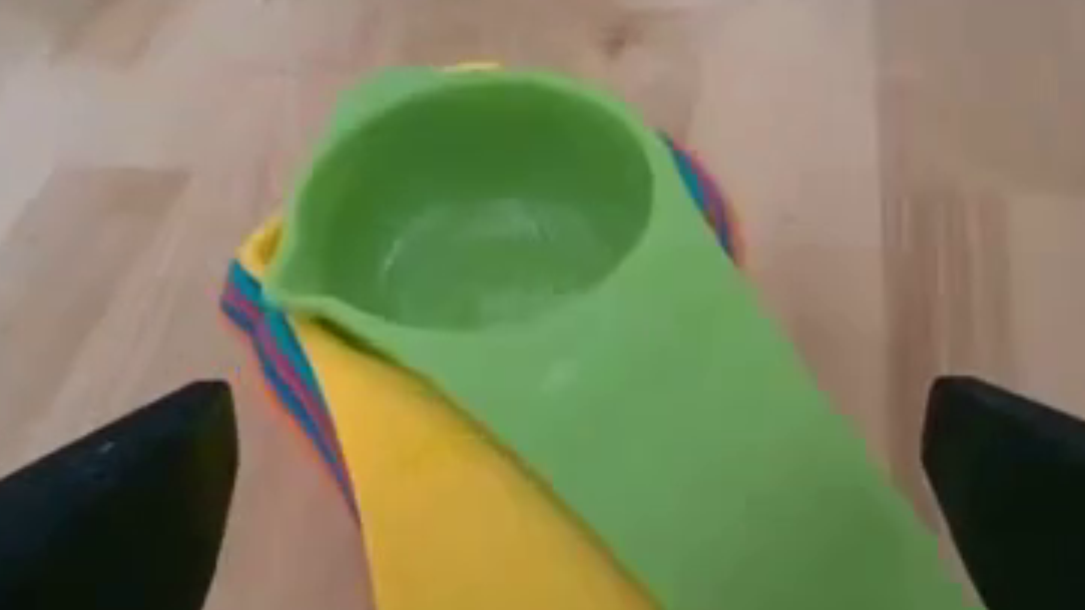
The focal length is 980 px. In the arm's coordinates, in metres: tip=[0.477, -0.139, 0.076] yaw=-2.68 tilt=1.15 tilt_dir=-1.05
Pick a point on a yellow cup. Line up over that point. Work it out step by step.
Yellow cup: at (488, 590)
Spot straight below the gripper: (586, 501)
Error right in the image ≈ -0.013 m
Error up in the image ≈ -0.009 m
Image right, in the arm's axes = (cos(yaw), sin(yaw)) = (cos(-2.68), sin(-2.68)) = (-0.895, -0.445)
Image up, in the arm's axes = (-sin(yaw), cos(yaw)) = (0.445, -0.895)
Move = error right × image right + error up × image up = -0.013 × (-0.895, -0.445) + (-0.009) × (0.445, -0.895) = (0.008, 0.014) m
New position = tip + move = (0.477, -0.139) + (0.008, 0.014) = (0.485, -0.125) m
Distance to move = √(0.008² + 0.014²) = 0.016 m
Already lined up (within 0.02 m)? 0.016 < 0.02, so yes
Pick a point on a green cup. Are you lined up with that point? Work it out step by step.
Green cup: at (479, 256)
Spot straight below the gripper: (586, 501)
Error right in the image ≈ -0.016 m
Error up in the image ≈ 0.060 m
Image right, in the arm's axes = (cos(yaw), sin(yaw)) = (cos(-2.68), sin(-2.68)) = (-0.895, -0.445)
Image up, in the arm's axes = (-sin(yaw), cos(yaw)) = (0.445, -0.895)
Move = error right × image right + error up × image up = -0.016 × (-0.895, -0.445) + 0.060 × (0.445, -0.895) = (0.041, -0.047) m
New position = tip + move = (0.477, -0.139) + (0.041, -0.047) = (0.518, -0.186) m
Distance to move = √(0.041² + (-0.047)²) = 0.062 m
Lined up (within 0.02 m)? 0.062 ≥ 0.02, so no
